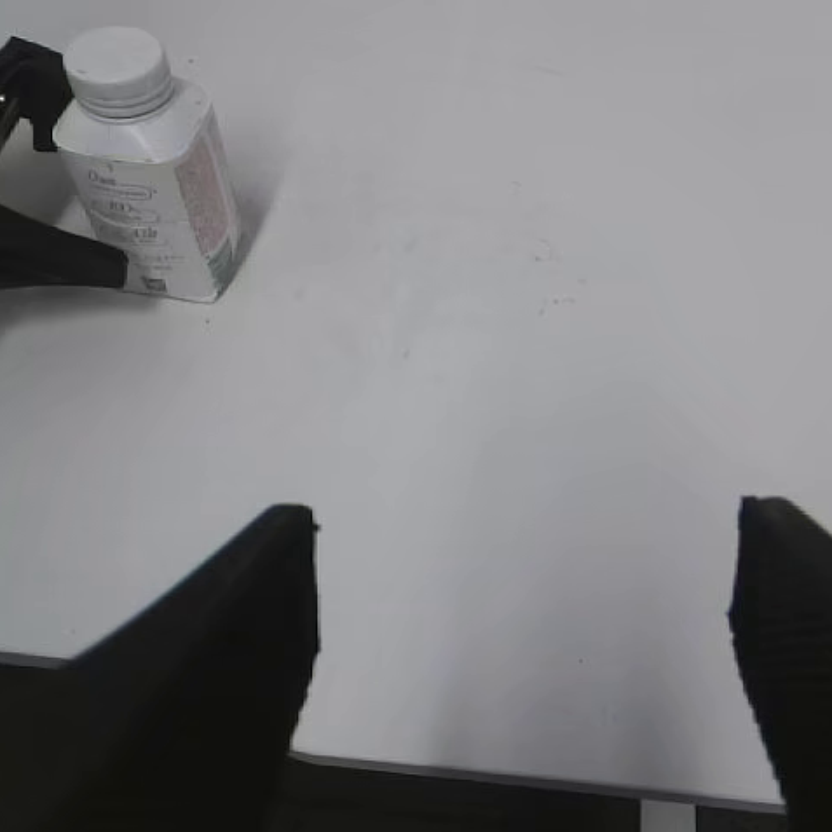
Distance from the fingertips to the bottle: 334 millimetres.
